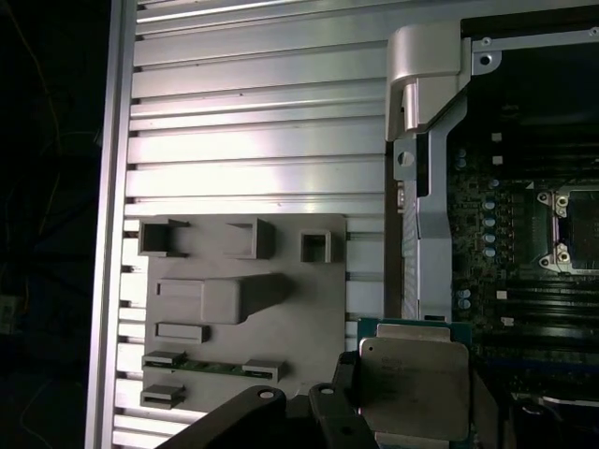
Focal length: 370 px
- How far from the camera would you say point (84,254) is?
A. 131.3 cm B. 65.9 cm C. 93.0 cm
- A
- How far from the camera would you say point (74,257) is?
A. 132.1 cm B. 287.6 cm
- A
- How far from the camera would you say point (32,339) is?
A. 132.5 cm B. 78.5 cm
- A
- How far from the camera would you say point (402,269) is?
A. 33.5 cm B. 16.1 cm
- A
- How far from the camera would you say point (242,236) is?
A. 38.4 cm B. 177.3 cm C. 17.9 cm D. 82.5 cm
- A
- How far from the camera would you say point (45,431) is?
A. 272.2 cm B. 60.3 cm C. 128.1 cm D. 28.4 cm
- C
